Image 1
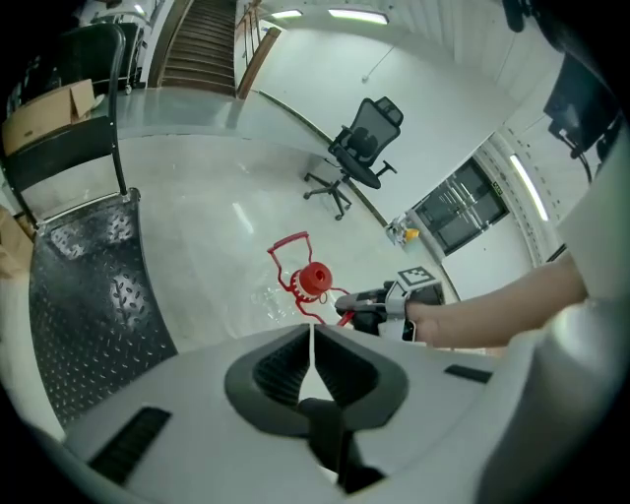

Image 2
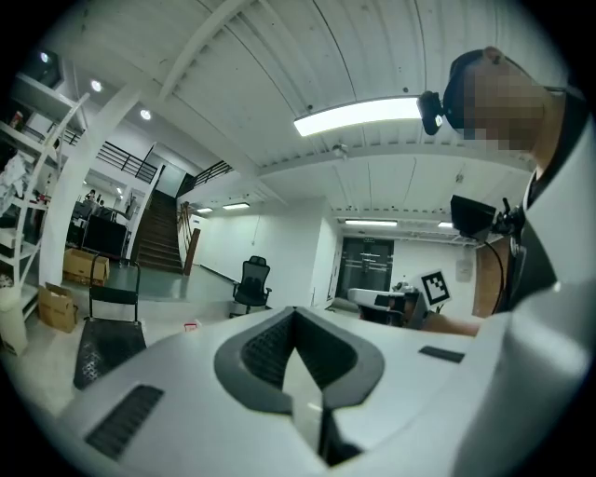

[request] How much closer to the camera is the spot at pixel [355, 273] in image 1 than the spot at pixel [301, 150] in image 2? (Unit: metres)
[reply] 0.80 m
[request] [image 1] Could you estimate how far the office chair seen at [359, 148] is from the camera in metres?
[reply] 1.31 m
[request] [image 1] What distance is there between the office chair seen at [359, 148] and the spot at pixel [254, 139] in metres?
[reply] 1.02 m
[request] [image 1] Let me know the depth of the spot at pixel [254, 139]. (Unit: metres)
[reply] 0.93 m
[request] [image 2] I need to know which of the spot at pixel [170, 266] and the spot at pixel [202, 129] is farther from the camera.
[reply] The spot at pixel [170, 266]
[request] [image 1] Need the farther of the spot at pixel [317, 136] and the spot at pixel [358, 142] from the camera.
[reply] The spot at pixel [317, 136]
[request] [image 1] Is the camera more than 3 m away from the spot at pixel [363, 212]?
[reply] No
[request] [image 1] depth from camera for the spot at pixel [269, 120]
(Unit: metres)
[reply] 1.47 m
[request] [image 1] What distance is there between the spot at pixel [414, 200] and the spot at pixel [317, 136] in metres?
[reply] 1.97 m
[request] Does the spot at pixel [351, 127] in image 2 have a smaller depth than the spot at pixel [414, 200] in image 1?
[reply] Yes
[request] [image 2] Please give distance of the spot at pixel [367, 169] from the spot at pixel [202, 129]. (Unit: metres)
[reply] 2.65 m
